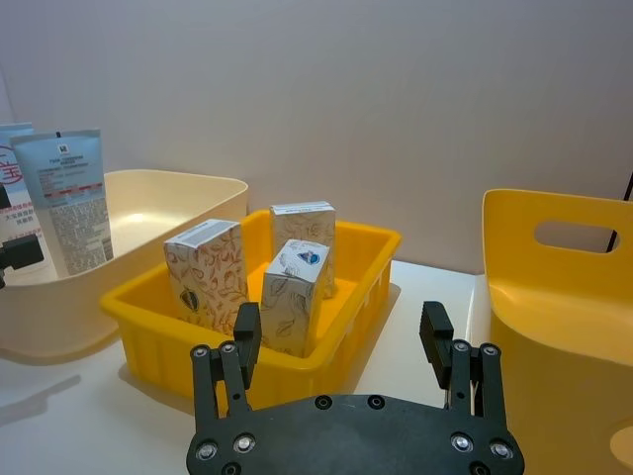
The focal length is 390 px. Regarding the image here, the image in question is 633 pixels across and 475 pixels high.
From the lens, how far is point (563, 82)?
387mm

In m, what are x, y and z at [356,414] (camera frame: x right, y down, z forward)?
(0.012, 0.053, 0.117)

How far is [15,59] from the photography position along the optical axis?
0.687 metres

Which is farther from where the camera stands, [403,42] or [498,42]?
[403,42]

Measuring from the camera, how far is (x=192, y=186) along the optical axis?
606 mm

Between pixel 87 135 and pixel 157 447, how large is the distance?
28.9 centimetres

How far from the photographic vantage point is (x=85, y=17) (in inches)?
23.13

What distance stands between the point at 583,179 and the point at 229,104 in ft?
1.458

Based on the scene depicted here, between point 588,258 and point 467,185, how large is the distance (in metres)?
0.149

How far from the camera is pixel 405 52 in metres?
0.433

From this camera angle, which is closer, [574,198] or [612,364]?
[612,364]

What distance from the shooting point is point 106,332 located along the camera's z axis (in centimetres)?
34.7

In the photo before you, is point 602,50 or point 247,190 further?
point 247,190

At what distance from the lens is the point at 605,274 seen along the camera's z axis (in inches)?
16.23

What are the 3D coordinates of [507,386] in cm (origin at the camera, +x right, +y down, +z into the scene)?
(9.9, 7.8, 20.1)

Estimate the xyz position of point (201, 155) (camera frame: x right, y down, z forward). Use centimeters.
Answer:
(-18.0, -12.5, 59.6)

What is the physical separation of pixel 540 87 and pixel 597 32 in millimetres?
62

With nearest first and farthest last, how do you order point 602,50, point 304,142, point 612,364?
1. point 612,364
2. point 602,50
3. point 304,142

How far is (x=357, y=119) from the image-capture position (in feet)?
1.573

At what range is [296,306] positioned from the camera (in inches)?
10.31

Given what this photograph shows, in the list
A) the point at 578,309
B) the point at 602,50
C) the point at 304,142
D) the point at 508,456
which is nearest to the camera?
the point at 508,456

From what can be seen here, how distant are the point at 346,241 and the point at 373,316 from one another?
0.097 metres

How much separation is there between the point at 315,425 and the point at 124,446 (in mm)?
207
